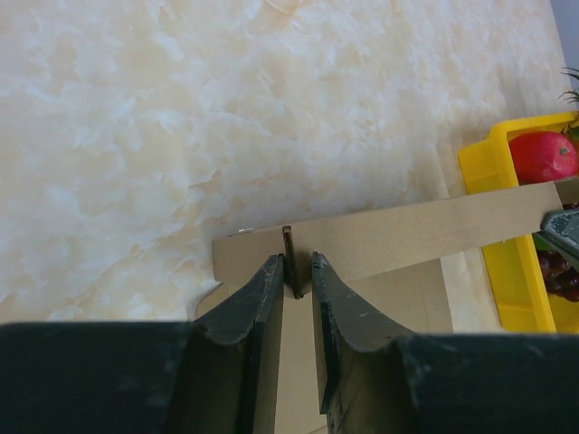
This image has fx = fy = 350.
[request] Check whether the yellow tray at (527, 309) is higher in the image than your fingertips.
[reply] No.
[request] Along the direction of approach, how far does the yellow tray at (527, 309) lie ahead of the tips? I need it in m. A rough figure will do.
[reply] Approximately 0.08 metres.
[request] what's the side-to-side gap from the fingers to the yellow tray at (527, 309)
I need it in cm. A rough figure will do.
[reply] Approximately 24 centimetres to the right.
